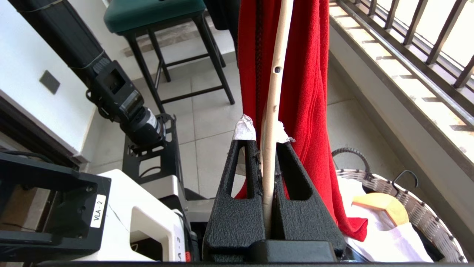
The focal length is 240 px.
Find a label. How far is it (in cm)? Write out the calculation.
Pixel: (99, 207)
Endpoints: (95, 227), (102, 194)
Size in pixels = √((102 - 95)² + (227 - 194)²) = 34 px
Physical size ≈ 3.9 cm
Distance = focal length · physical size / size in pixels = 240 · 3.9 / 34 = 27.5 cm
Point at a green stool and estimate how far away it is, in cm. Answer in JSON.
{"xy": [132, 16], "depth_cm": 93.9}
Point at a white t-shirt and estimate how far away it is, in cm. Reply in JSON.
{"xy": [392, 245], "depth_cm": 51.0}
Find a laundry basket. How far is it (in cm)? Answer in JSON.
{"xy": [425, 220], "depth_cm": 54.6}
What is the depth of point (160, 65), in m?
1.437
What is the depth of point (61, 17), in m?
0.361
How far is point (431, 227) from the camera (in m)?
0.535
